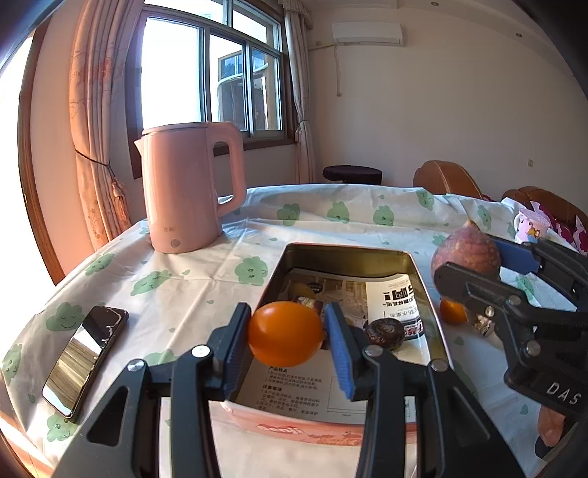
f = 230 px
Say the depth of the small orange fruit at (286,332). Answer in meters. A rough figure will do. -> 0.10
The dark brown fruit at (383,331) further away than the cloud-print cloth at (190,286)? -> nope
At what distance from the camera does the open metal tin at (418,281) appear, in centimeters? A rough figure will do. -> 20
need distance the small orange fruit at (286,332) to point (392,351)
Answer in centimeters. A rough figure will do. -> 13
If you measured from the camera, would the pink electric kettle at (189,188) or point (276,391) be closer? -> point (276,391)
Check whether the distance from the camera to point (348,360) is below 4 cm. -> nope
